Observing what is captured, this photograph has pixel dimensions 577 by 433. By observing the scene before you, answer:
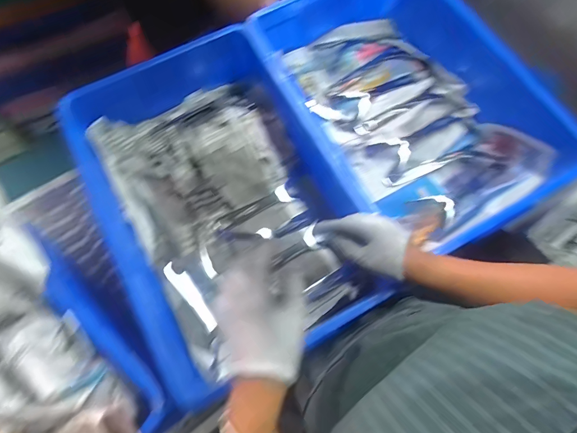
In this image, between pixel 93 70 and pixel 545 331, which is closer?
pixel 545 331

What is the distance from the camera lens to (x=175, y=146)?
25.96 inches

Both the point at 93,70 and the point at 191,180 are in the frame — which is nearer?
the point at 191,180

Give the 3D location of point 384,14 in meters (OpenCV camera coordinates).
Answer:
(0.204, -0.429, 0.777)

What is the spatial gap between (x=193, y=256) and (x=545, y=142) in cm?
61.8

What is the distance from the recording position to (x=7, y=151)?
1.348 m

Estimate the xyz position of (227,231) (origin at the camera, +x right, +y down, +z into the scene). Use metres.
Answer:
(-0.106, 0.025, 0.626)

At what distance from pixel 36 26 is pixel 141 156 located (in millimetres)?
925

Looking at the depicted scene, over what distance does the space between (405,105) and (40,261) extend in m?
0.715

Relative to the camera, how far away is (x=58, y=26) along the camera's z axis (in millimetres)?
1203

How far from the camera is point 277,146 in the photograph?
0.681 meters

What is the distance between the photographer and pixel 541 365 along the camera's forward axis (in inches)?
8.81

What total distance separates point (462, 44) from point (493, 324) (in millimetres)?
571

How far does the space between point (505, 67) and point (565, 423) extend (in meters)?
0.564

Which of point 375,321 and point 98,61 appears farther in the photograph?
point 98,61

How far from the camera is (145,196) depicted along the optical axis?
2.102 feet

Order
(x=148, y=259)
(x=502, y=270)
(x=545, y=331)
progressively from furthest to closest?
(x=148, y=259)
(x=502, y=270)
(x=545, y=331)

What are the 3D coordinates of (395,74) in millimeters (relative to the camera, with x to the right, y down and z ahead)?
(227, -300, 776)

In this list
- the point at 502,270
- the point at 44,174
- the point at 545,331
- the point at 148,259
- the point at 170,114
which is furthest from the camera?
the point at 44,174

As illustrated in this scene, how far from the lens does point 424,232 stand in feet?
2.142

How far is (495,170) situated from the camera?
26.90 inches

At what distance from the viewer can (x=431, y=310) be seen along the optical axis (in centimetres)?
39.4

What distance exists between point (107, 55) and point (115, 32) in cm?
9.5
